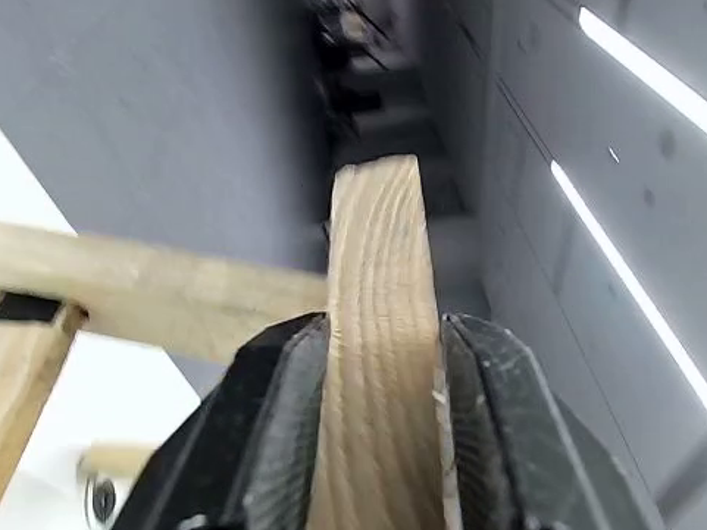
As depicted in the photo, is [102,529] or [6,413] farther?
[102,529]

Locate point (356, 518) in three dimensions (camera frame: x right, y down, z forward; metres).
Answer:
(0.000, 0.047, 0.079)

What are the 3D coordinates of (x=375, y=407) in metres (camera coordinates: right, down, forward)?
(0.005, 0.031, 0.093)

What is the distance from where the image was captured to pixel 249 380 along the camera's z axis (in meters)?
0.068

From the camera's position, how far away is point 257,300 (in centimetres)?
13.7

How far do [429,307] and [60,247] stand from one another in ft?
0.402

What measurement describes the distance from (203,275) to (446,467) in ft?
0.319

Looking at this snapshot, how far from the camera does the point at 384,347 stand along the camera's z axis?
0.333 feet

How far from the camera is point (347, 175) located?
0.136m

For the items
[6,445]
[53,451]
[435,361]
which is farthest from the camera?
[53,451]

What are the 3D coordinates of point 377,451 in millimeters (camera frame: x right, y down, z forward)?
(5, 38, 86)

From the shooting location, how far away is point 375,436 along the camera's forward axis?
8.9 cm

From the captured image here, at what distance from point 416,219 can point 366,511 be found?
0.077m

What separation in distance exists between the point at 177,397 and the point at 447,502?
0.474 metres

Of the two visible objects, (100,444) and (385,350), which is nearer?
(385,350)

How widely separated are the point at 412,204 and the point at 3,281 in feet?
0.437

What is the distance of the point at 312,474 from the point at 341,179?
84 millimetres

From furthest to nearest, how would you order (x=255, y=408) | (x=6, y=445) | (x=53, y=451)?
(x=53, y=451) → (x=6, y=445) → (x=255, y=408)

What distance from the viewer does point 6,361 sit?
0.142 meters

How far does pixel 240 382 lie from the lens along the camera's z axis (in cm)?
6.8

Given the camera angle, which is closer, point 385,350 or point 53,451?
point 385,350

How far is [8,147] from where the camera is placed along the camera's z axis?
1.107 ft

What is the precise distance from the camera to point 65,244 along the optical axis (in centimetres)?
15.5
